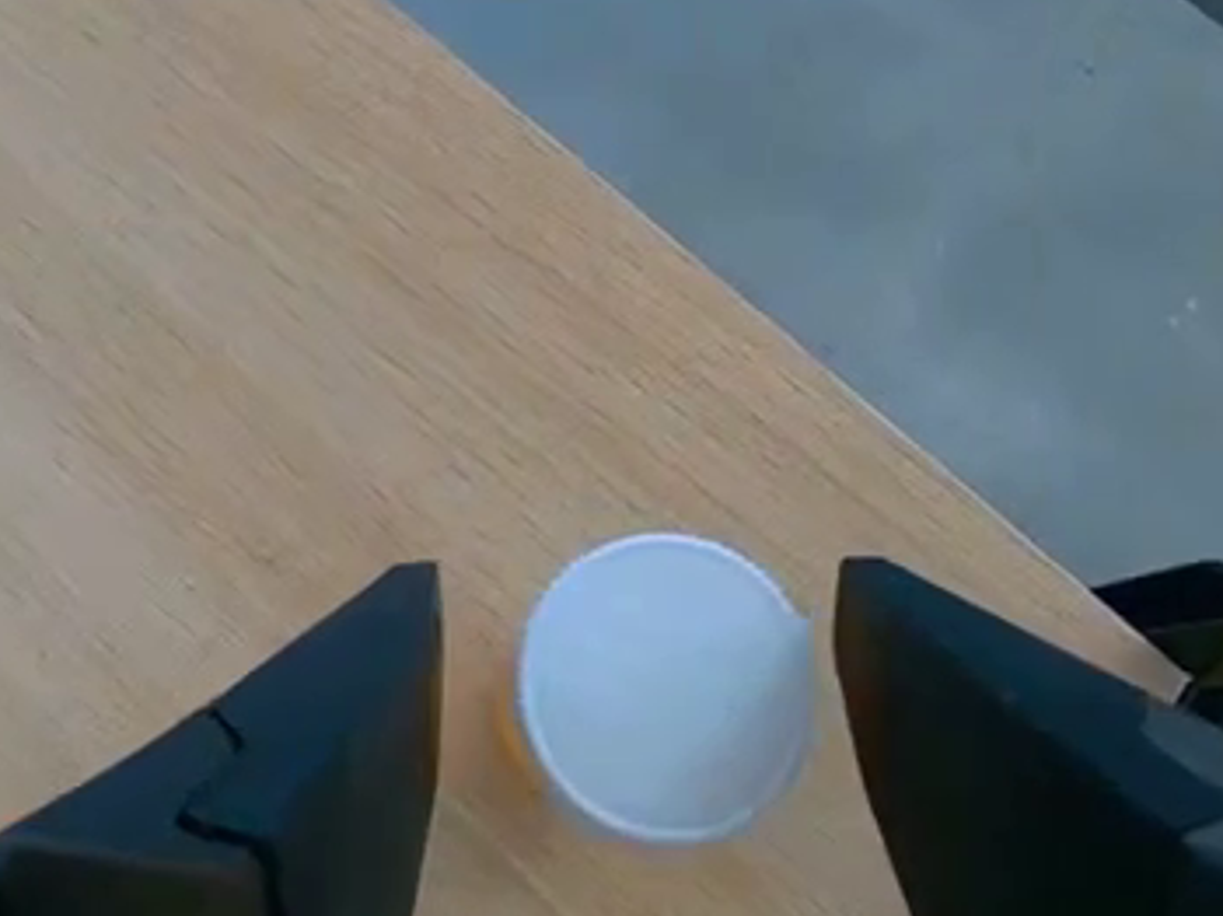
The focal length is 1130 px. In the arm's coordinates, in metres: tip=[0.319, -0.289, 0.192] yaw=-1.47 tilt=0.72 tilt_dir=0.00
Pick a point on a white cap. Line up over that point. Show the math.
White cap: pixel (665, 687)
Going straight down, the gripper lands at: (661, 604)
Gap right in the image ≈ -0.002 m
Gap up in the image ≈ -0.009 m
Image right, in the arm's axes = (cos(yaw), sin(yaw)) = (cos(-1.47), sin(-1.47)) = (0.101, -0.995)
Image up, in the arm's axes = (-sin(yaw), cos(yaw)) = (0.995, 0.101)
Move = gap right × image right + gap up × image up = -0.002 × (0.101, -0.995) + (-0.009) × (0.995, 0.101) = (-0.009, 0.001) m
Target = tip + move = (0.319, -0.289) + (-0.009, 0.001) = (0.310, -0.288) m
Length of the move = √((-0.009)² + 0.001²) = 0.009 m
Lined up already (within 0.02 m)? 0.009 < 0.02, so yes
